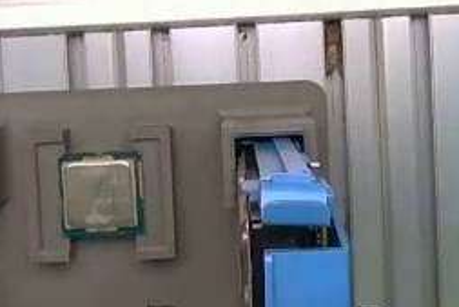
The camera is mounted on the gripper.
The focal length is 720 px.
> With the gripper camera view in mind, would the square silver processor chip be wider than 0.022 metres?
yes
> Moving the grey parts tray at (15, 300) toward the square silver processor chip: up or down, as seen in the picture?
up
> When the square silver processor chip is moved to the grey parts tray at (15, 300), does it go right or left in the photo?
left
